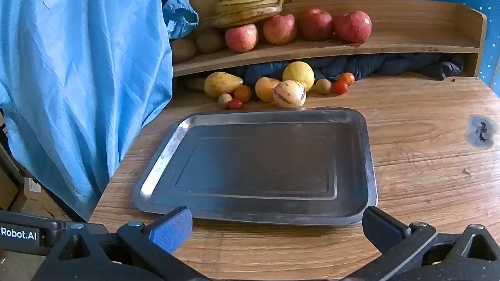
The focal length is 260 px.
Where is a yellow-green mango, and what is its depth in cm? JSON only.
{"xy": [221, 83], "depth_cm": 47.3}
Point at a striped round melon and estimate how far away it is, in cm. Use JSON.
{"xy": [289, 94], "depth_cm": 40.6}
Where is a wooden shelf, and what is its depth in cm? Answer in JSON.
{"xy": [397, 43], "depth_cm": 44.3}
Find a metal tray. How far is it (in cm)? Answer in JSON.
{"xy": [370, 170], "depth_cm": 29.8}
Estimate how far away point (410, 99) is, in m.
0.415
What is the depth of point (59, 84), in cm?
28.9
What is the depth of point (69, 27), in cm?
28.6
